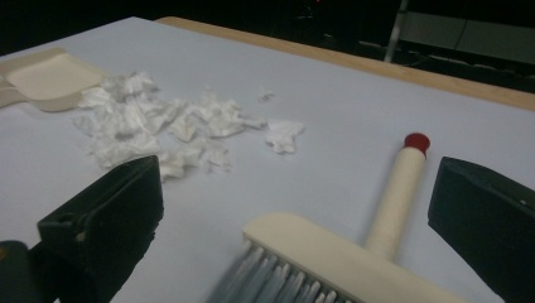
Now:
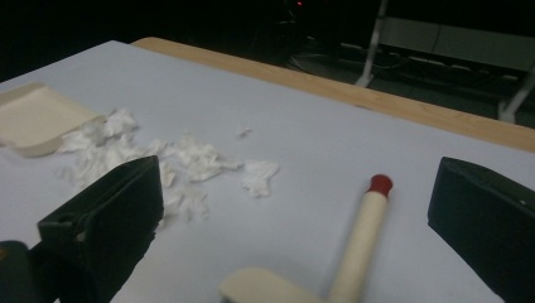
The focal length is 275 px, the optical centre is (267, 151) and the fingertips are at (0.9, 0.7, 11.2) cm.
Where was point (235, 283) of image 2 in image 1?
[260, 224]
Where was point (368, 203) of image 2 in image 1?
[405, 158]
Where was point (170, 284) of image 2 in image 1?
[191, 230]
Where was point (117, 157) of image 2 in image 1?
[137, 110]
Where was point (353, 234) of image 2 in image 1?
[389, 187]
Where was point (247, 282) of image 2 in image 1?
[274, 225]
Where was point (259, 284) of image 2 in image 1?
[286, 228]
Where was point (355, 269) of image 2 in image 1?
[393, 220]
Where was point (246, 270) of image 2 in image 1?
[273, 214]
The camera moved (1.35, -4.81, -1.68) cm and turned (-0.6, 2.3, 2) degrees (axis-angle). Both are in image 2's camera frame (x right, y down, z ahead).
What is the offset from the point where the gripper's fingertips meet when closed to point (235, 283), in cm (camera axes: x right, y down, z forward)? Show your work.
In image 1: (260, 224)
Lens distortion: small
Without the rotation = (260, 224) rotated by (0.6, -2.3, -2) degrees = (251, 221)
Disparity in y = 221 - 283 = -62 px
Pixels from centre = 221 - 151 = 70 px
Depth = (focal length · move down - pixels from centre · move ahead) / disparity = (275 · (-4.81) - 70 · (-1.68)) / (-62) = (-1322.75 - (-117.6)) / (-62) = -1205.15 / (-62) = 19.4 cm
Right of the camera = (x - centre x) · depth / focal length = (235 - 267) · 19.4 / 275 = -2.3 cm
Down from the camera = (y - centre y) · depth / focal length = (283 - 151) · 19.4 / 275 = 9.3 cm
From the fingertips = (right, down, depth) - fingertips = (-2.3, 9.3, 19.4) - (0.9, 0.7, 11.2) = (-3.2, 8.6, 8.2) cm
Would the fingertips close on that exact spot? no
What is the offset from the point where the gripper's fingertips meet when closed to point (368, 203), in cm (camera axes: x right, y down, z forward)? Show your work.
In image 1: (405, 158)
Lens distortion: small
Without the rotation = (405, 158) rotated by (0.6, -2.3, -2) degrees = (392, 150)
Disparity in y = 150 - 203 = -53 px
Pixels from centre = 150 - 151 = -1 px
Depth = (focal length · move down - pixels from centre · move ahead) / disparity = (275 · (-4.81) - (-1) · (-1.68)) / (-53) = (-1322.75 - 1.68) / (-53) = -1324.43 / (-53) = 25.0 cm
Right of the camera ≈ 9.3 cm
Down from the camera ≈ 4.7 cm
From the fingertips = (right, down, depth) - fingertips = (9.3, 4.7, 25.0) - (0.9, 0.7, 11.2) = (8.4, 4.0, 13.8) cm
Would the fingertips close on that exact spot? no
